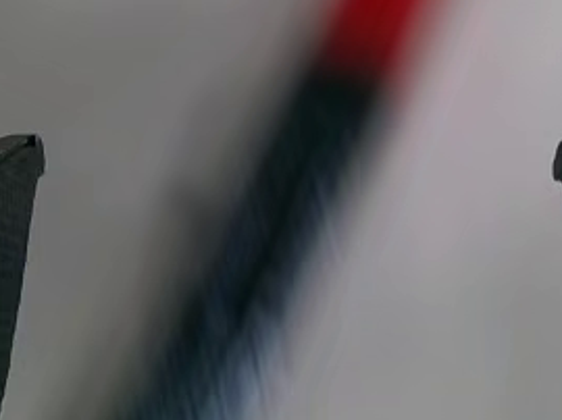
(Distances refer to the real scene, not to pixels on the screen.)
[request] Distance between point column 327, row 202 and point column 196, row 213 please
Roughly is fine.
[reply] approximately 22 mm
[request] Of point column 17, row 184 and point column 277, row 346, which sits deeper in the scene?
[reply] point column 277, row 346
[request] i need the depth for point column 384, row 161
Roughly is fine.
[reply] approximately 140 mm
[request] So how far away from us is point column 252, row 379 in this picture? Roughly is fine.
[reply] approximately 128 mm
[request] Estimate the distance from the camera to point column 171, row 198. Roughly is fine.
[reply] approximately 135 mm
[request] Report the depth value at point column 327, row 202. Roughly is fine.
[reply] approximately 137 mm
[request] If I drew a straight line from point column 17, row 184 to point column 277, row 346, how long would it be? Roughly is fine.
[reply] approximately 54 mm
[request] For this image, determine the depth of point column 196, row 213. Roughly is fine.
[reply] approximately 135 mm
